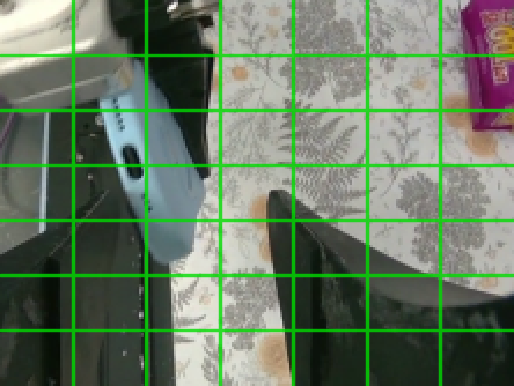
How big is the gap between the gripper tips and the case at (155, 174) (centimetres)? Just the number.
1.5

